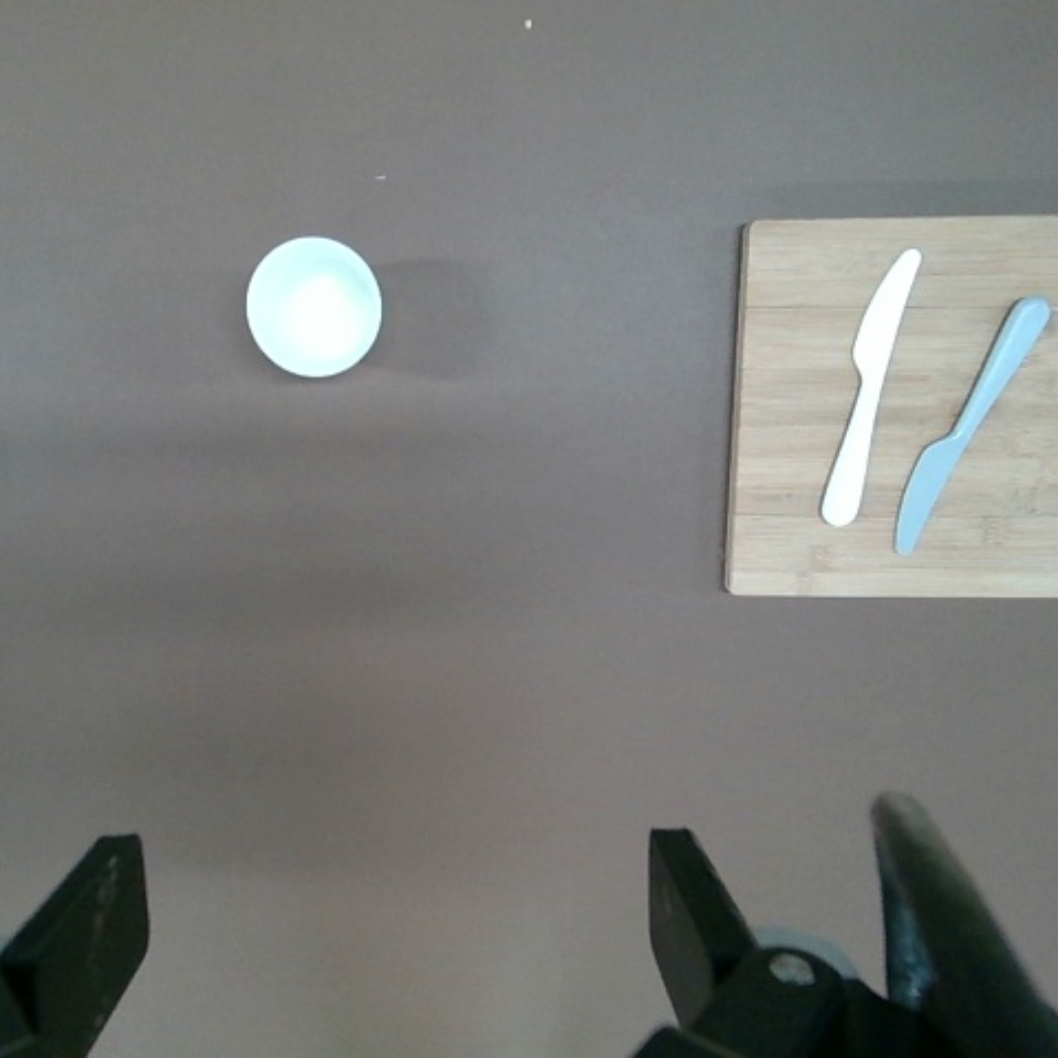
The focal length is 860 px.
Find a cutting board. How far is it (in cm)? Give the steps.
Position in the image: (1032, 519)
Endpoints: (938, 219), (938, 594)
Size in the image = 594 - 219 = 375 px
True size ~ 23.6 cm
Depth = focal length * true size / size in the image = 860 * 23.6 / 375 = 54.1 cm
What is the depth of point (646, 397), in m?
0.557
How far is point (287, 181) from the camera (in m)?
0.544
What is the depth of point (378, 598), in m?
0.594
